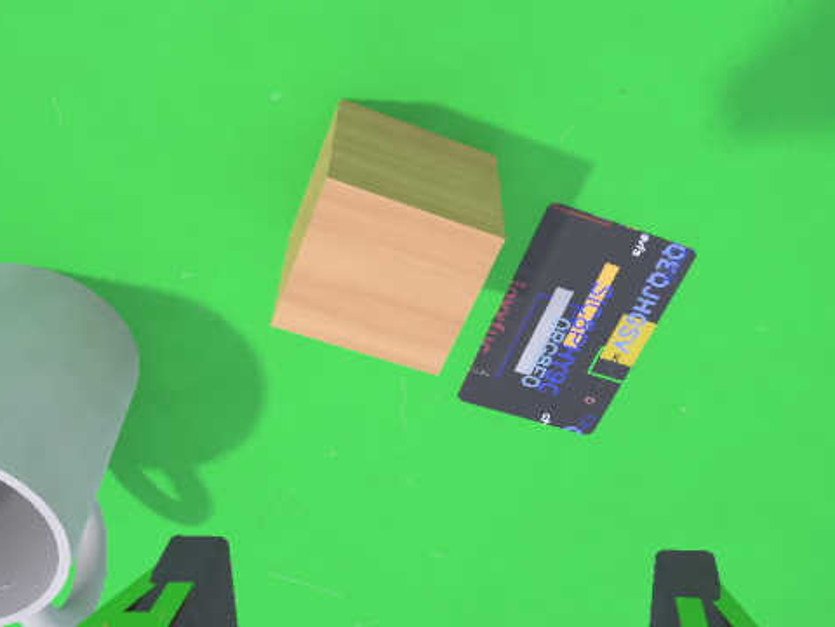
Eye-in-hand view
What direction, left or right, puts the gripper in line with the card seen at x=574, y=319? Looks like right.
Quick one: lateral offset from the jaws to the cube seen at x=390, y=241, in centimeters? Looks like 2.7 centimeters to the left.
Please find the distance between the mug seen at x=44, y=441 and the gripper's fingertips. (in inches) I'd put it at 7.0 inches.
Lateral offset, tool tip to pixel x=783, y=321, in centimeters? I'd say 9.8 centimeters to the right.
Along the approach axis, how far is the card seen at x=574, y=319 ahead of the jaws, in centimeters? About 20.4 centimeters, forward only.
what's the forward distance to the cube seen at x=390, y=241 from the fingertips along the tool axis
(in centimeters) That'd be 13.9 centimeters.
